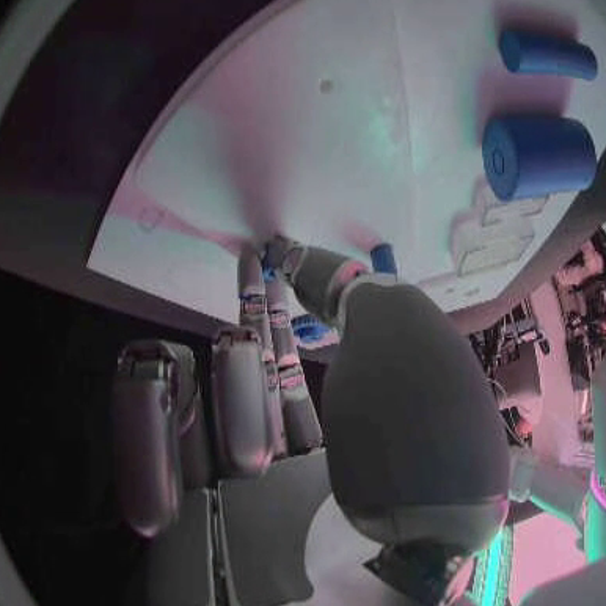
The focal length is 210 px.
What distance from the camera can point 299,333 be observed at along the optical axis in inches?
10.95

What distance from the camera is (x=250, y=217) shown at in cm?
12.0

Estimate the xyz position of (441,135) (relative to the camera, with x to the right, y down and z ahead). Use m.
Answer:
(0.064, -0.067, 0.077)

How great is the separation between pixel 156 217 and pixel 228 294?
98 mm

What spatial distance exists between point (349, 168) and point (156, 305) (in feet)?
0.75

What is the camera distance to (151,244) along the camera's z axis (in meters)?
0.13

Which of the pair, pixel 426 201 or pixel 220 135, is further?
pixel 426 201

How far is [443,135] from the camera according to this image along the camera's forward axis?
7.7cm

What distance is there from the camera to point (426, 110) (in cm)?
6.9

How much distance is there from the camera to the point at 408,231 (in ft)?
0.46

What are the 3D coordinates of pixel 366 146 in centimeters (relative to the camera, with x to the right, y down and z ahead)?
(2.8, -5.9, 8.7)

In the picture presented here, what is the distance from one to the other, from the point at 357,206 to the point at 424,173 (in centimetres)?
4.2

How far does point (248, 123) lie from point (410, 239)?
0.419 ft

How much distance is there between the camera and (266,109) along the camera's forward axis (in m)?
0.07

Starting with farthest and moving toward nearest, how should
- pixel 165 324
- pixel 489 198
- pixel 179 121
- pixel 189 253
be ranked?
pixel 165 324 > pixel 189 253 > pixel 489 198 > pixel 179 121

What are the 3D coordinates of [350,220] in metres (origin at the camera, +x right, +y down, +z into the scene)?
(0.030, -0.043, 0.130)

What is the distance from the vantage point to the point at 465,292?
0.774ft

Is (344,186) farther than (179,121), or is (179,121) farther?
(344,186)

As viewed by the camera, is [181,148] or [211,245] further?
[211,245]

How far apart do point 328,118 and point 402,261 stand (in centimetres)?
12.8

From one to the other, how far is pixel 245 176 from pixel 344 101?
53 mm

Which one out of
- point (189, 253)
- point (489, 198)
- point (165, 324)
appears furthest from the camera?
point (165, 324)

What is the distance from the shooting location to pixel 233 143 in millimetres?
81
